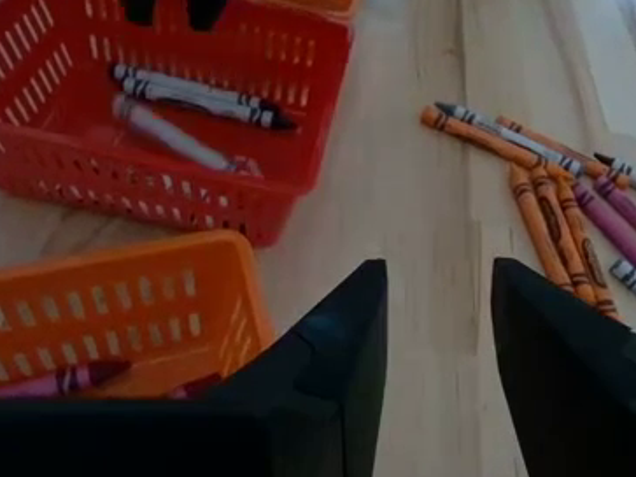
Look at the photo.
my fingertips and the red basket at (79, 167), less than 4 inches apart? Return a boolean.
false
